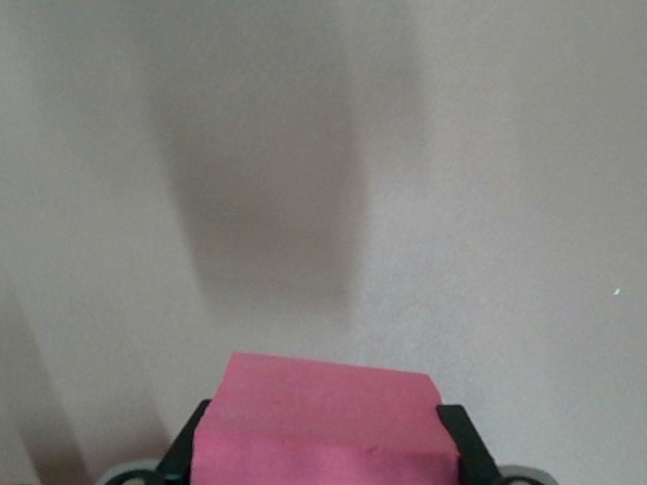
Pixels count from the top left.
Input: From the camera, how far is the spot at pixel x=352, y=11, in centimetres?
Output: 22.7 centimetres.
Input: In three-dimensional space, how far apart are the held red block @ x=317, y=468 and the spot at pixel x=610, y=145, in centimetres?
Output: 19.1 centimetres.
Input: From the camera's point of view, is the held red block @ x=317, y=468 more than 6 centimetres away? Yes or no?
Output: Yes.
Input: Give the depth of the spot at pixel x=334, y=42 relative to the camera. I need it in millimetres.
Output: 230 millimetres.
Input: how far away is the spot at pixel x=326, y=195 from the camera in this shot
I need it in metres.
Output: 0.249 metres.
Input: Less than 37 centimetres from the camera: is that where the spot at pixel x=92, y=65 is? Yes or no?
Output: Yes.
